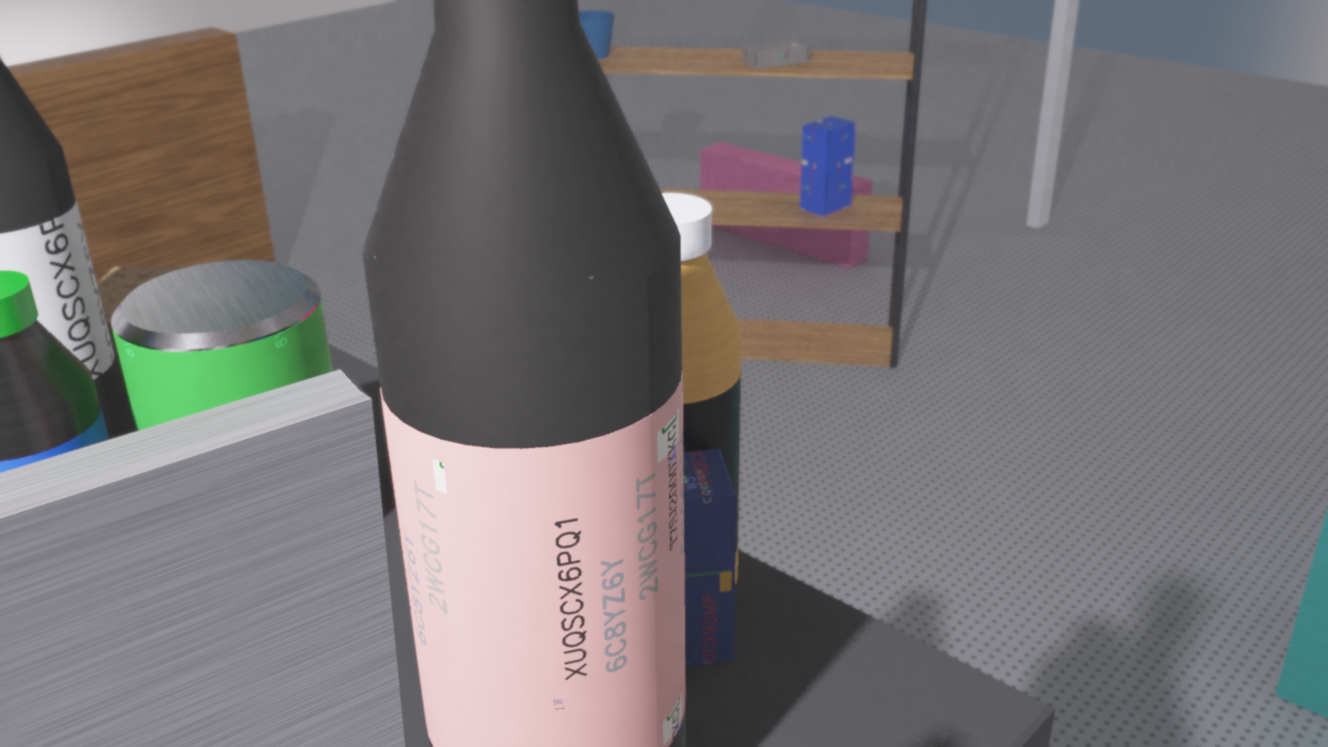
Do you think the surface at (x=186, y=369) or the surface at (x=1234, y=435) is closer to the camera?
surface at (x=186, y=369)
Do you think the surface at (x=1148, y=431) or the surface at (x=724, y=348) is closer to the camera?
surface at (x=724, y=348)
Do you think the surface at (x=476, y=258) or the surface at (x=41, y=262) is closer to the camera?
surface at (x=476, y=258)
What's the range from the camera to the surface at (x=162, y=373), in centimeters? Leave out the unit.
43.7
Checking: how far is the surface at (x=162, y=373) from the surface at (x=476, y=258), in centimeters? Leave out the unit.
21.9
